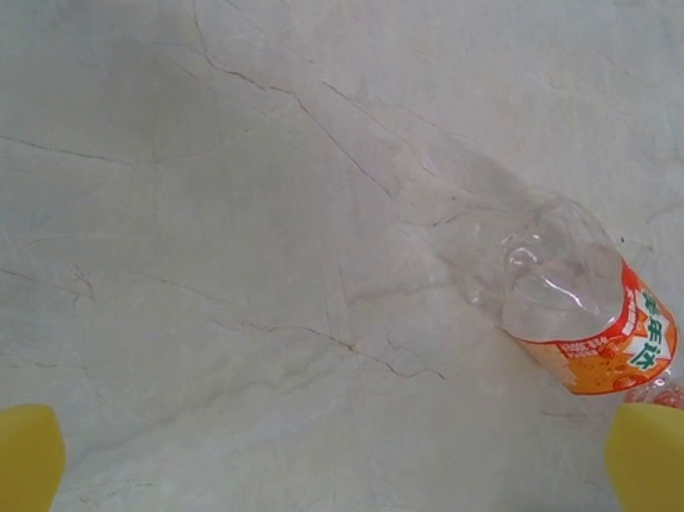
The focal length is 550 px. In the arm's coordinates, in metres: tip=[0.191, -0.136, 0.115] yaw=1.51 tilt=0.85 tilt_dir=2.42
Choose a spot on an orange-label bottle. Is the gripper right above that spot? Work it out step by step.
Orange-label bottle: pixel (631, 351)
Where the gripper would land: (155, 385)
Offset right in the picture ≈ 0.174 m
Offset up in the picture ≈ 0.007 m
Picture right, in the arm's axes = (cos(yaw), sin(yaw)) = (cos(1.51), sin(1.51)) = (0.061, 0.998)
Picture up, in the arm's axes = (-sin(yaw), cos(yaw)) = (-0.998, 0.061)
Move = offset right × picture right + offset up × picture up = 0.174 × (0.061, 0.998) + 0.007 × (-0.998, 0.061) = (0.004, 0.174) m
Goal = tip + move = (0.191, -0.136) + (0.004, 0.174) = (0.195, 0.038) m
Distance to move = √(0.004² + 0.174²) = 0.174 m
Lined up (within 0.02 m)? 0.174 ≥ 0.02, so no
